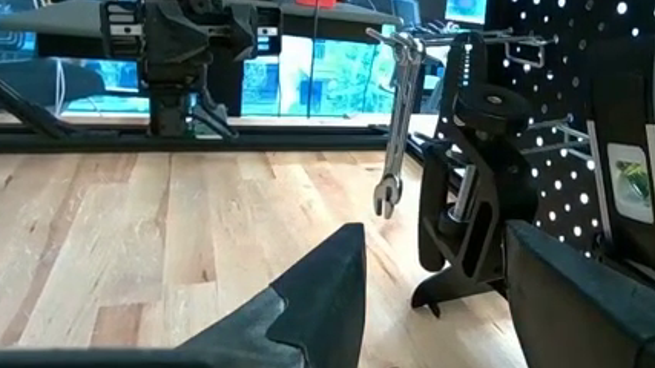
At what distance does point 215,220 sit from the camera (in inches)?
21.95

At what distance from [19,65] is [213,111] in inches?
71.55

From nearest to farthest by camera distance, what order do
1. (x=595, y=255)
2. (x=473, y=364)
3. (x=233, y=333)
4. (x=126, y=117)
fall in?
1. (x=233, y=333)
2. (x=595, y=255)
3. (x=473, y=364)
4. (x=126, y=117)

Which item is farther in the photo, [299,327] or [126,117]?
[126,117]

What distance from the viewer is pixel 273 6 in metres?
0.97

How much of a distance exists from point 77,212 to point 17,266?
4.05 inches

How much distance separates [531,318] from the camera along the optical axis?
0.09 metres

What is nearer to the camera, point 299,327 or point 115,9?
point 299,327

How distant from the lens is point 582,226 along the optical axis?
322mm

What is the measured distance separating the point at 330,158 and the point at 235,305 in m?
0.39

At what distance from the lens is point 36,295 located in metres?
0.42

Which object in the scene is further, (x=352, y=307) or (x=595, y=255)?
(x=595, y=255)

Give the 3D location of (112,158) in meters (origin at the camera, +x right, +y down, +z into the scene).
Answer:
(-0.285, -0.035, 0.706)

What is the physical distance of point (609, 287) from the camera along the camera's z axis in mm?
69

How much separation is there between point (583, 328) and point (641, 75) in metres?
0.14

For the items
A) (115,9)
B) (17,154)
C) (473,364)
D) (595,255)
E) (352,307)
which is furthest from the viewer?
(17,154)

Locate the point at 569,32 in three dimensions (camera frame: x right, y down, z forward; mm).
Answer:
(163, -102, 312)

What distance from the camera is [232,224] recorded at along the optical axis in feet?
1.81

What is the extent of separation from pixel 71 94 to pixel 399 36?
7.405 ft

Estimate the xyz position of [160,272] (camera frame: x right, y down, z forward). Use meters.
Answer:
(-0.144, 0.077, 0.460)

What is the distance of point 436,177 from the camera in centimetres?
30.1

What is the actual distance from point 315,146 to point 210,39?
0.971 ft

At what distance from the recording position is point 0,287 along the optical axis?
0.43 meters
